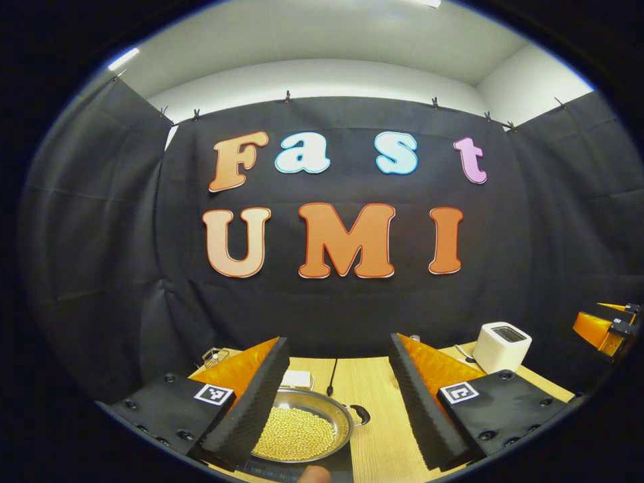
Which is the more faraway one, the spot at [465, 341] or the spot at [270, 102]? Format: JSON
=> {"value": "spot at [270, 102]"}
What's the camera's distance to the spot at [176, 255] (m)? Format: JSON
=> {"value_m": 0.820}
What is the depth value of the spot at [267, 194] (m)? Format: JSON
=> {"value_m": 0.788}
